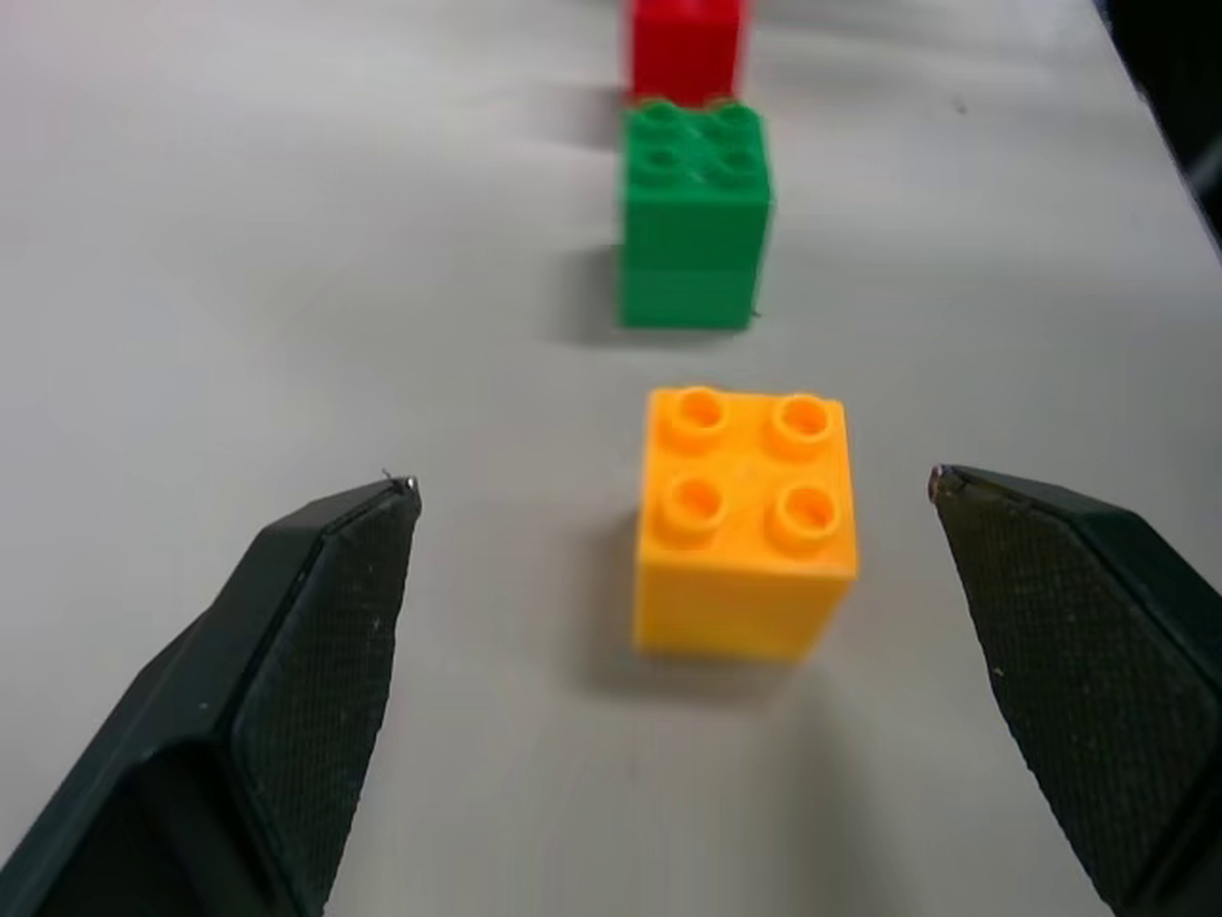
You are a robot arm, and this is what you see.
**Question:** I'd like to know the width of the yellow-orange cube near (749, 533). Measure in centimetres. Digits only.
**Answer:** 3

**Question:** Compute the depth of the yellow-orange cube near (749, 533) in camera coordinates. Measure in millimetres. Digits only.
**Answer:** 107

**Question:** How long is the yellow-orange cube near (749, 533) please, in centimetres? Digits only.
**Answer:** 4

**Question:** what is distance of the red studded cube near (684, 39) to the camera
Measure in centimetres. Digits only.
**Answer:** 19

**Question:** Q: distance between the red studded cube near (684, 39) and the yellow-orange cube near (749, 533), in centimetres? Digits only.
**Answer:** 15

